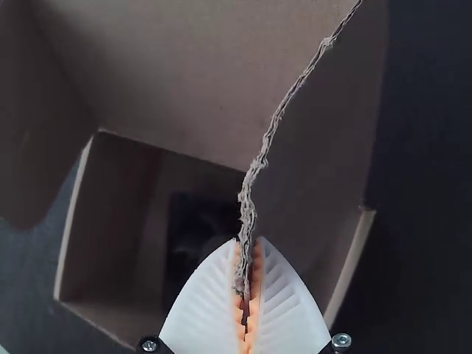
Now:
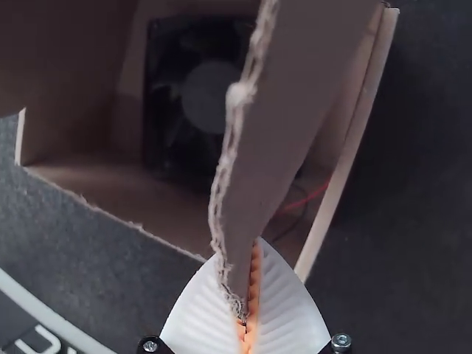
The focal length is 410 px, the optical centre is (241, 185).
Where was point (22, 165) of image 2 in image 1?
[61, 300]
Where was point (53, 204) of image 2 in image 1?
[77, 324]
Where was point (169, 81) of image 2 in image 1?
[187, 246]
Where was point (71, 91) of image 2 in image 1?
[103, 242]
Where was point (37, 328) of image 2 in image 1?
out of view
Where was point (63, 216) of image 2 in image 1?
[85, 335]
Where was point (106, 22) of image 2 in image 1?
[133, 183]
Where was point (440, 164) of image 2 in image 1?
[410, 314]
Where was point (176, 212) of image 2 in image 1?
hidden
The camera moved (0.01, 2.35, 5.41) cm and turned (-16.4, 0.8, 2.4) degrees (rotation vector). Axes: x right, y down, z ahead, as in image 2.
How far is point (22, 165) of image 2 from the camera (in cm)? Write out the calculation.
Same point in image 1: (61, 300)
Lens distortion: too large to triangulate
Depth by eye ≈ 20.4 cm
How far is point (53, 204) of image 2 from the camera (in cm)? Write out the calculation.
Same point in image 1: (77, 324)
Lens distortion: too large to triangulate
Depth by eye ≈ 32.1 cm
